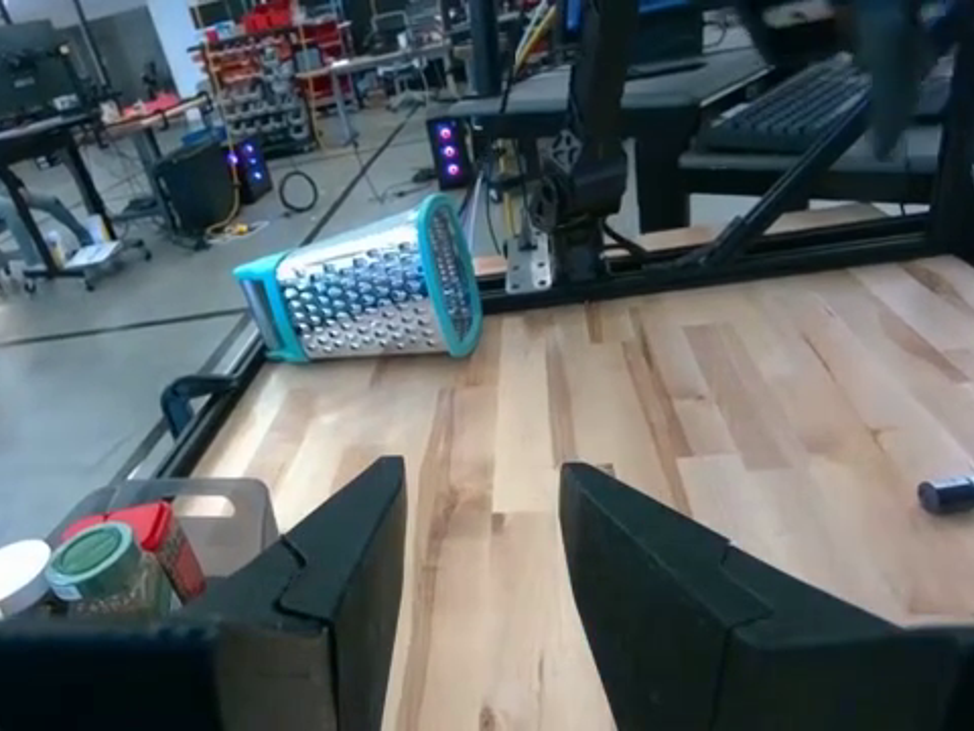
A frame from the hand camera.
What's the vertical misalignment between the gripper heading and the tiny white-capped bottle located at (960, 494), seen in the wrist cam?
(A) 140 millimeters down
(B) 140 millimeters up
A
What advance is still needed to bring the fingertips level with the tiny white-capped bottle located at (960, 494)?
(A) 235 millimeters
(B) 162 millimeters
(C) 112 millimeters
A
quick check: the tiny white-capped bottle located at (960, 494) left or right of the tool tip
(A) right
(B) left
A
